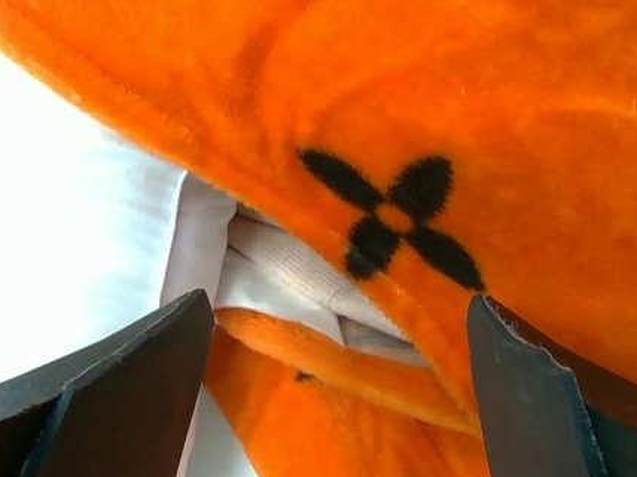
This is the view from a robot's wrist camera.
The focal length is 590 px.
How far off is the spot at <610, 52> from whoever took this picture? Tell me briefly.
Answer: The distance from the camera to the spot at <610, 52> is 5.4 inches.
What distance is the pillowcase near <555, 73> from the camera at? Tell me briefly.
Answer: Looking through the camera, the pillowcase near <555, 73> is about 5.6 inches away.
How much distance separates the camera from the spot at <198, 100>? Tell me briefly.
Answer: The spot at <198, 100> has a depth from the camera of 6.3 inches.
